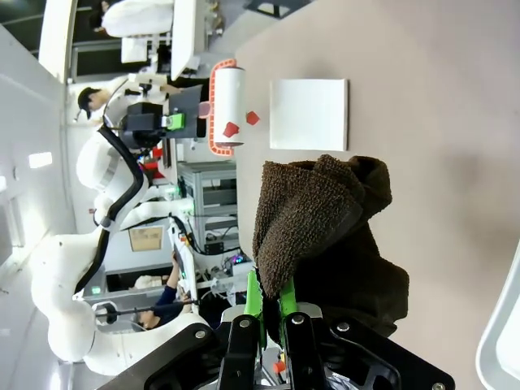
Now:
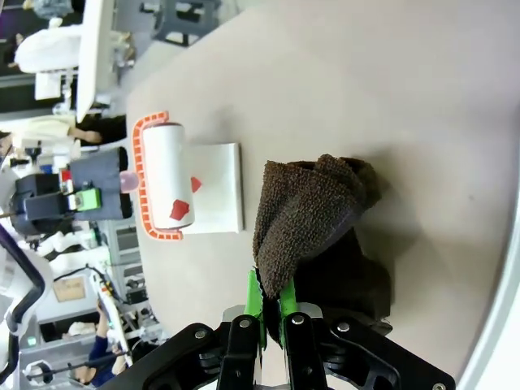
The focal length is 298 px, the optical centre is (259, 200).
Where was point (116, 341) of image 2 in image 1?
[186, 290]
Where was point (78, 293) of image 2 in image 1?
[154, 244]
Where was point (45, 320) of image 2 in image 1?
[114, 271]
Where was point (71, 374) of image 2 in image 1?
[136, 317]
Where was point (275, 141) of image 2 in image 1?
[377, 77]
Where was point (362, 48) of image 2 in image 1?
[440, 12]
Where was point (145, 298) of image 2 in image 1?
[222, 251]
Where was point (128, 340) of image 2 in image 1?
[199, 290]
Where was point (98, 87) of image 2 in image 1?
[196, 49]
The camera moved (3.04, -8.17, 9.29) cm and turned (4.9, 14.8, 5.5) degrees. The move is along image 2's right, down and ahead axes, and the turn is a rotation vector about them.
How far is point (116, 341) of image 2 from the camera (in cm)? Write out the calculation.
Match in image 1: (186, 290)
Lens distortion: too large to triangulate
Depth ≈ 204.2 cm
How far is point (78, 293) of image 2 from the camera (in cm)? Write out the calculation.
Match in image 1: (154, 244)
Lens distortion: too large to triangulate
Depth ≈ 249.6 cm
